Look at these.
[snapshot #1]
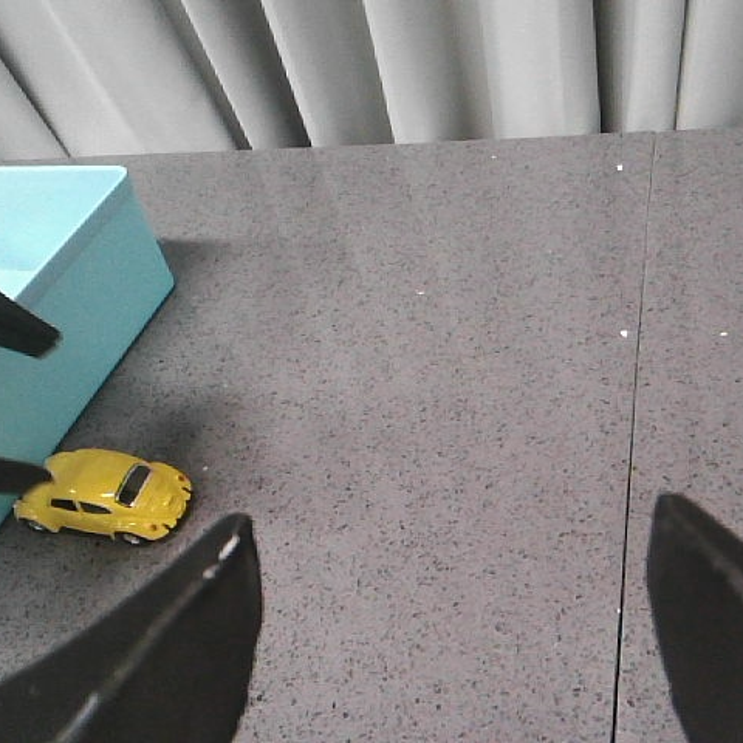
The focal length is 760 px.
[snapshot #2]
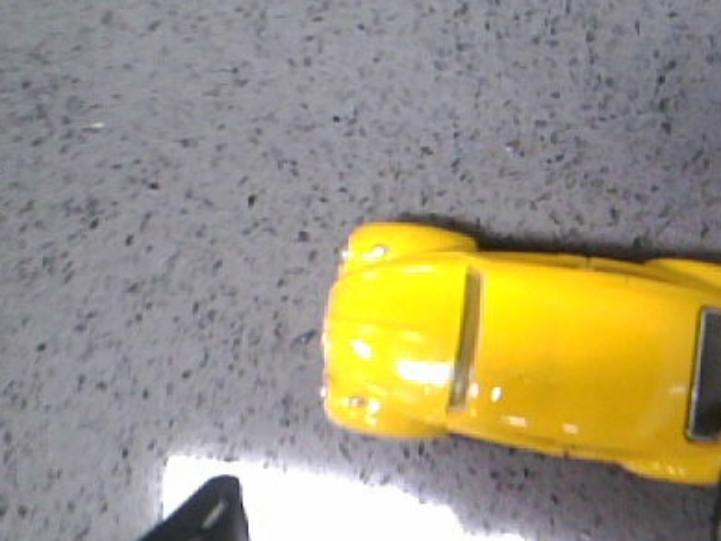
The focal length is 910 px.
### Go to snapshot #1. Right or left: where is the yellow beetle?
left

